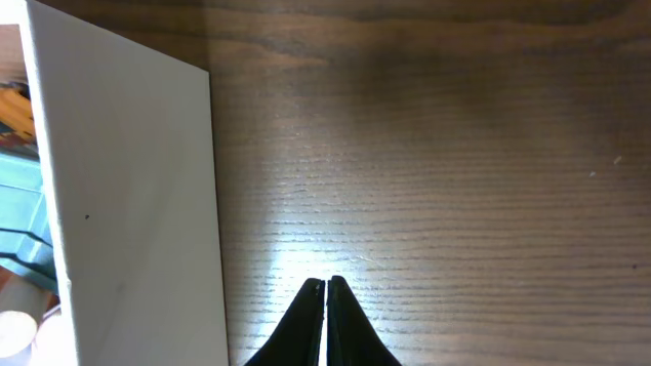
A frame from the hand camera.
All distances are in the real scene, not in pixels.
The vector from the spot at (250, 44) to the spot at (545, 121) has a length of 15.4 cm.
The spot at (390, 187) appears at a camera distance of 17.6 cm.
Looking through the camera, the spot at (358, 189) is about 17.7 cm away.
